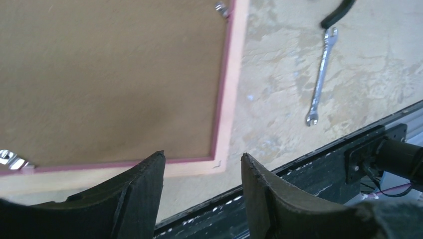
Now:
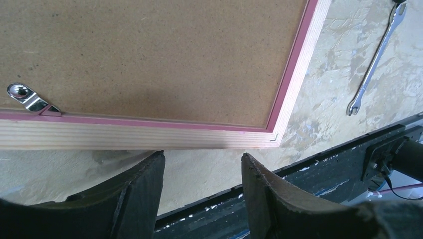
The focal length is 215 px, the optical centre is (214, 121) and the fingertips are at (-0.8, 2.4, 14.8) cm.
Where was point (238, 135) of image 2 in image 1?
[182, 166]
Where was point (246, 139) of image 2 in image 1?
[190, 168]
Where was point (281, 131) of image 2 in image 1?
[223, 157]
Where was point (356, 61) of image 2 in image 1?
[301, 80]
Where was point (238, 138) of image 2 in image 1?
[183, 168]
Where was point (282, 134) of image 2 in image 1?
[225, 159]
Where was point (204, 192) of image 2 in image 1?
[177, 208]
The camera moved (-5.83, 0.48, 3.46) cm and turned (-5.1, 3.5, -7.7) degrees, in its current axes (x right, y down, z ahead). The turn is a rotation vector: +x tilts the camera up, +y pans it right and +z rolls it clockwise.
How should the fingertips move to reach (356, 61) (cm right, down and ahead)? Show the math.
Same point in image 1: (301, 80)
Lens distortion: small
Corrected for the turn = (301, 80) rotated by (5.1, -3.5, 7.7) degrees = (293, 72)
Shift in x = 293 - 356 = -63 px
Pixels from centre = 293 - 214 = 79 px
Depth = (focal length × move right - pixels from centre × move ahead) / shift = (215 × (-5.83) - 79 × 3.46) / (-63) = (-1253.45 - 273.34) / (-63) = -1526.79 / (-63) = 24.2 cm
Right of the camera ≈ 16.2 cm
Down from the camera ≈ -6.8 cm
Offset = (right, down, depth) - fingertips = (16.2, -6.8, 24.2) - (-0.8, 2.4, 14.8) = (17.0, -9.2, 9.4) cm
Between the fingers? no
